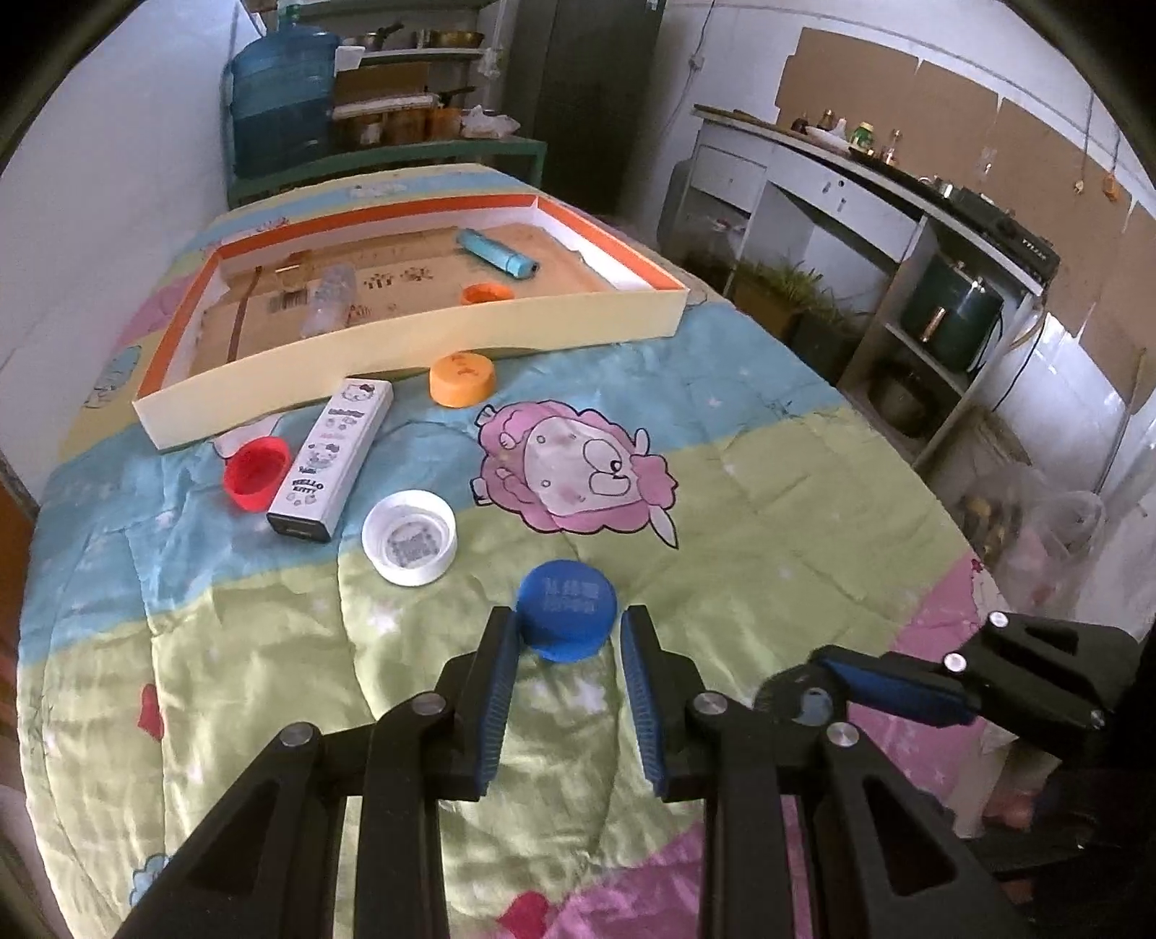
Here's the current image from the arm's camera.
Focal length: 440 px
If the red plastic cap at (254,474) were mistakenly moved to exactly where the orange cap at (463,379) is, would it shift to the left or right? Return JSON.
Answer:
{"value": "right"}
Splitting the image with a vertical line between the orange cap at (463,379) and the red plastic cap at (254,474), is the orange cap at (463,379) in the left or right part? Return JSON.
Answer:
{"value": "right"}
Suppose a depth sensor read the blue cap at (568,604) as exactly as far away as the orange cap at (463,379), and the reading for the orange cap at (463,379) was accurate. Was the reading for the blue cap at (568,604) too high or too low? Return JSON.
Answer:
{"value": "too high"}
